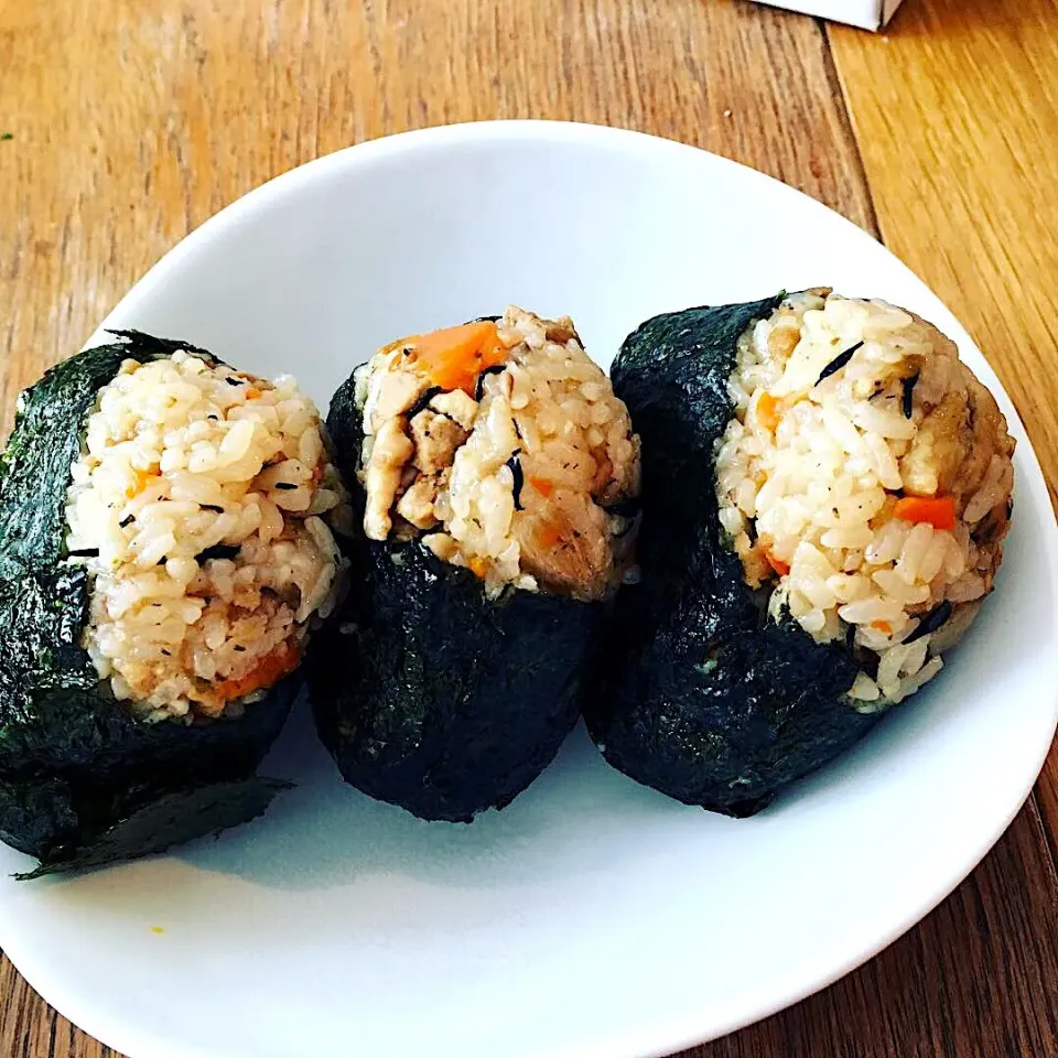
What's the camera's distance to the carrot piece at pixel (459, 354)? approx. 29.2 cm
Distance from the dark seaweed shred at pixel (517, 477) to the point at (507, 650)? approx. 3.0 cm
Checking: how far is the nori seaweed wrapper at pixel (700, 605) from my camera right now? approx. 29.8 cm
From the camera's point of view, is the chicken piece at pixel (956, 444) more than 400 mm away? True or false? false
